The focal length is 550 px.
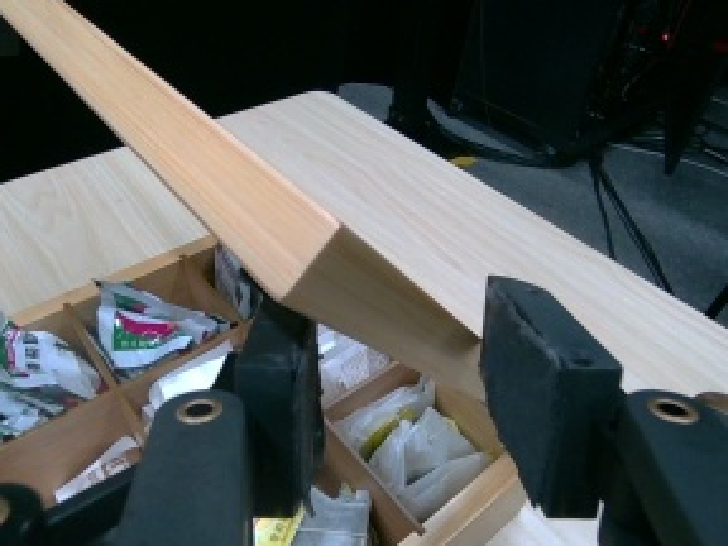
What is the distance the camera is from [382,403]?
10.98 inches

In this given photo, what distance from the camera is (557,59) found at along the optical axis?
159.5cm

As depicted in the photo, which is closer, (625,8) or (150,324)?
(150,324)

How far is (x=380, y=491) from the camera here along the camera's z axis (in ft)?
0.761

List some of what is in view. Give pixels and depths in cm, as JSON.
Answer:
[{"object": "lid", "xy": [170, 142], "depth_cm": 8.2}]

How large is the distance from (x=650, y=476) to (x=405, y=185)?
0.493 meters

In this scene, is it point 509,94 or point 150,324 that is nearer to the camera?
point 150,324

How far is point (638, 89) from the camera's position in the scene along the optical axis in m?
1.922

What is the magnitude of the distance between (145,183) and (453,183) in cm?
29.7

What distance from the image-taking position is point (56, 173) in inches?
20.54

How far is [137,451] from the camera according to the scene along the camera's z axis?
268 millimetres

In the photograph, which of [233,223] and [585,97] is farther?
[585,97]

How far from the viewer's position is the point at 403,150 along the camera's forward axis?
1.928ft

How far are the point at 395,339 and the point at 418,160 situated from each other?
19.89 inches

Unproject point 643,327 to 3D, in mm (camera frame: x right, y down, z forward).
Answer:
(210, 41, 416)

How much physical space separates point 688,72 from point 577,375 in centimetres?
197.7

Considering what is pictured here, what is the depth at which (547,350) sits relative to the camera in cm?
7.4

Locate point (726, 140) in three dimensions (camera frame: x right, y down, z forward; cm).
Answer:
(129.7, -47.5, 198.5)
